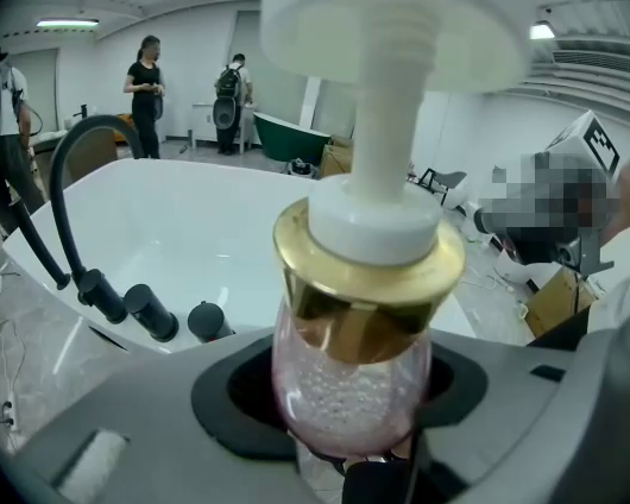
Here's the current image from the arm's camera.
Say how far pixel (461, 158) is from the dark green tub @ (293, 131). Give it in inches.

The 3D distance between pixel (461, 158) and the dark green tub @ (293, 131) comes to 135.6 in.

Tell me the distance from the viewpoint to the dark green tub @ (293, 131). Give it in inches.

The camera sees the dark green tub @ (293, 131) at a depth of 91.4 in.

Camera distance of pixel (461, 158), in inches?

The distance from the camera to pixel (461, 158) is 107.9 in.

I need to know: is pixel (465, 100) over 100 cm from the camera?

yep

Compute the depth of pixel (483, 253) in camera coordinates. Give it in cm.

Measured from the camera, pixel (483, 253) is 190.7 cm away.

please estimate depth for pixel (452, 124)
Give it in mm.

Pixel (452, 124) appears at a camera distance of 2362 mm.

